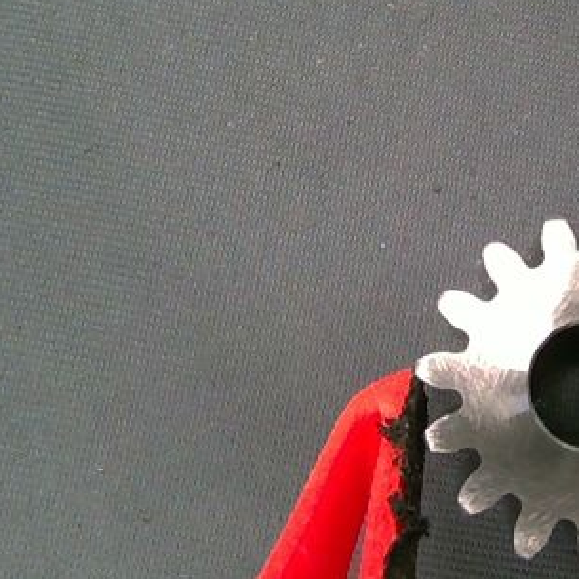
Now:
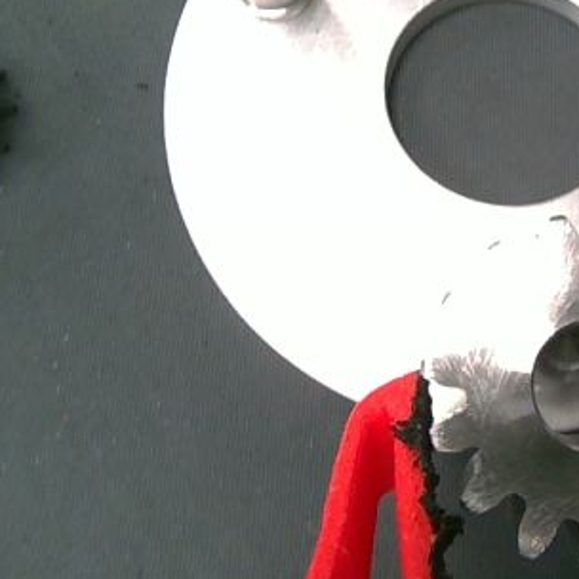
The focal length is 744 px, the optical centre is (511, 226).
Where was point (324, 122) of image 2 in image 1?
out of view
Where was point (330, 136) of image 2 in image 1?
out of view
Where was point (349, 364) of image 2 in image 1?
out of view
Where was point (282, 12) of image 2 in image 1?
out of view
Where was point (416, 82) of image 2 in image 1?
out of view
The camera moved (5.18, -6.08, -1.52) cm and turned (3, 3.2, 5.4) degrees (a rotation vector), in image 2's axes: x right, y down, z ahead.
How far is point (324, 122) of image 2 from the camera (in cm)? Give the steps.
Same point in image 1: out of view, so can't triangulate
Depth by eye ≈ 14.4 cm
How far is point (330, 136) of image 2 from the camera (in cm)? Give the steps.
Same point in image 1: out of view, so can't triangulate
Depth by eye ≈ 14.3 cm
